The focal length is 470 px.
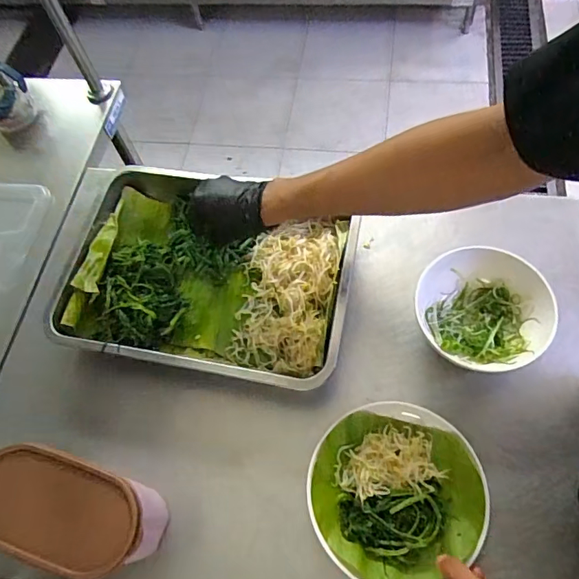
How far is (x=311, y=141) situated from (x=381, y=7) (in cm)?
62.9

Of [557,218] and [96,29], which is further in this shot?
[96,29]

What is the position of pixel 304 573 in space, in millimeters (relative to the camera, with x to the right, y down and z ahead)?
(16, 310, 515)

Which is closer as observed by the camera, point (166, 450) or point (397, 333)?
point (166, 450)

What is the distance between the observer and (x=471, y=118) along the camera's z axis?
0.421 meters

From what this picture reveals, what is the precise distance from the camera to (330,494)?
0.538m

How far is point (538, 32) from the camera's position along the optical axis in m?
2.206

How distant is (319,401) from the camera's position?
2.016 feet

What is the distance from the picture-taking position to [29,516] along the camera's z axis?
0.457 m

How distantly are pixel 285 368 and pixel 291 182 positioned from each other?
0.230 meters

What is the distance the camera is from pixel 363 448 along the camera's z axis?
0.554 meters

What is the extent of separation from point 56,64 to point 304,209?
0.857m

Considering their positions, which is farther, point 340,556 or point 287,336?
point 287,336

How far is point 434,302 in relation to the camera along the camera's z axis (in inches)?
24.90

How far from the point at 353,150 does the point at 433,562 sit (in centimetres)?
171.5

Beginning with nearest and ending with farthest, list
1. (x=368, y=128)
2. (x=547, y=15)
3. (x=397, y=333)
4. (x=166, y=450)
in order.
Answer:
(x=166, y=450)
(x=397, y=333)
(x=368, y=128)
(x=547, y=15)

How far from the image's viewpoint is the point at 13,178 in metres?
0.866

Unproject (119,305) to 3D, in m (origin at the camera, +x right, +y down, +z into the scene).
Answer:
(-0.230, 0.022, 0.640)

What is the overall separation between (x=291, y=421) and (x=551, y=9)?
2466 mm

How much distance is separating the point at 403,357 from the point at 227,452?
256 mm

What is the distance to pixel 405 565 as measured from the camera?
499 millimetres

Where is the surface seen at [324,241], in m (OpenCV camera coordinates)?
(0.049, -0.067, 0.655)

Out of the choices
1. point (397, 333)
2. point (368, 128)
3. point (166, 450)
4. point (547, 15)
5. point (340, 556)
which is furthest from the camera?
point (547, 15)
